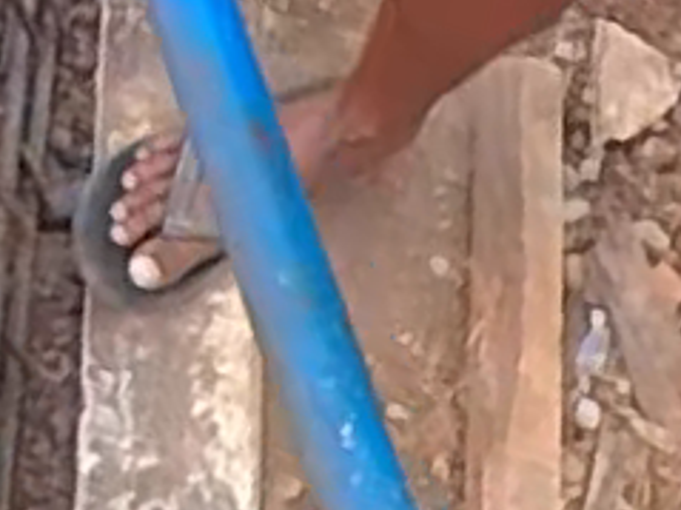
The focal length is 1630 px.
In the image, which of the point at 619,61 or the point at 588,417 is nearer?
the point at 588,417

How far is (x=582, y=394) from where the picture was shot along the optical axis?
121.5 centimetres

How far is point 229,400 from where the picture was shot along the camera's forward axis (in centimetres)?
118.5

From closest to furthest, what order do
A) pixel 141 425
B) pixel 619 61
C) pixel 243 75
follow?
1. pixel 243 75
2. pixel 141 425
3. pixel 619 61

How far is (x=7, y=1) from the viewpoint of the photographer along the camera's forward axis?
1.140 meters

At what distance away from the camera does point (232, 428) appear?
1.177 meters

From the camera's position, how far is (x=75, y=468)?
3.898 feet

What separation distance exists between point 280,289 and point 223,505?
80.5 cm

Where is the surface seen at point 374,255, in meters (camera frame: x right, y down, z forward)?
(0.027, 0.000, 1.268)

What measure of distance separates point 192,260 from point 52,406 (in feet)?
0.500

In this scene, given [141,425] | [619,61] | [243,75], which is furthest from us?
[619,61]

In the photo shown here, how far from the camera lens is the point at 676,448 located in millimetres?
1210

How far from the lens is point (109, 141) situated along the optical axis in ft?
4.206

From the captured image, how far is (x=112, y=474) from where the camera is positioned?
1161 mm

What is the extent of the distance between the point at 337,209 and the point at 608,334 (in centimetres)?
23.3

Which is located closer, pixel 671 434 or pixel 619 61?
pixel 671 434

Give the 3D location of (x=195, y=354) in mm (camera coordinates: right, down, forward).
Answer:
(-107, 73, 1199)

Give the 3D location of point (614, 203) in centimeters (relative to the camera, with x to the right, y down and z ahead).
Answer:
(21.6, -4.0, 129.0)

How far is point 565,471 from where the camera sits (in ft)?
3.896

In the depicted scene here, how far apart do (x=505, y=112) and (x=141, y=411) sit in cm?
38.8

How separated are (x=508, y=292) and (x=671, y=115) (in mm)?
214

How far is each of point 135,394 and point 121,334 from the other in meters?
0.046
